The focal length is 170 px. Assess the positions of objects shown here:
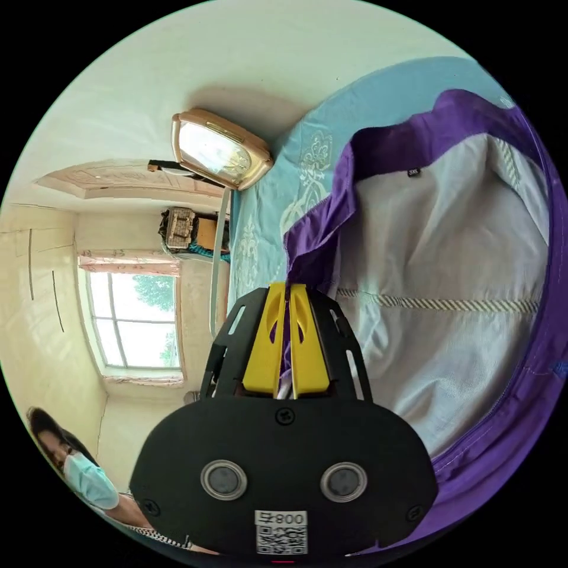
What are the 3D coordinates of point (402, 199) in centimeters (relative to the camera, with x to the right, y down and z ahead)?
(13.5, -10.5, 14.9)

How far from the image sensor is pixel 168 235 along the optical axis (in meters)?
1.66

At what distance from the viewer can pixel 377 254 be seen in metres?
0.18

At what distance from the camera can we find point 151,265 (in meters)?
2.19

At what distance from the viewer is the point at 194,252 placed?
2.06m

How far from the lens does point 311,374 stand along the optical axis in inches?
2.54

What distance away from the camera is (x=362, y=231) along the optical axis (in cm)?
19.8

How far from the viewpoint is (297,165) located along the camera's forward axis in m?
0.36

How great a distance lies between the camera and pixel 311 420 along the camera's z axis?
43 millimetres

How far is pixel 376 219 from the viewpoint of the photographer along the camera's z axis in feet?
0.59

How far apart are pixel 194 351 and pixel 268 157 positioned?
3528mm

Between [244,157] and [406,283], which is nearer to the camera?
[406,283]

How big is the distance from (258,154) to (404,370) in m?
0.65

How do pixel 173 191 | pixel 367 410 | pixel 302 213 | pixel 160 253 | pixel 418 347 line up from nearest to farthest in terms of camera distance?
pixel 367 410 → pixel 418 347 → pixel 302 213 → pixel 173 191 → pixel 160 253

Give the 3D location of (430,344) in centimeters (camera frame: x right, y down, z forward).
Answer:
(14.6, 5.6, 12.6)

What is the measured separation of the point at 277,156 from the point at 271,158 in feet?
0.08

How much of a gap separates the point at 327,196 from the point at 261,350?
29.4cm

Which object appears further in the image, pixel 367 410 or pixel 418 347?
pixel 418 347

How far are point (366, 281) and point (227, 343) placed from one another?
0.594ft

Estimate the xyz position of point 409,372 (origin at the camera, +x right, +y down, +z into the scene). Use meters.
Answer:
(0.136, 0.091, 0.141)

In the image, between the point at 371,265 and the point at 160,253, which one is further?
the point at 160,253

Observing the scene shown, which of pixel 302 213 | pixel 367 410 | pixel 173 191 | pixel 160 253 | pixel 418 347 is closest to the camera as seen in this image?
pixel 367 410

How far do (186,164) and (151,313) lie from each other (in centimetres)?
301.9
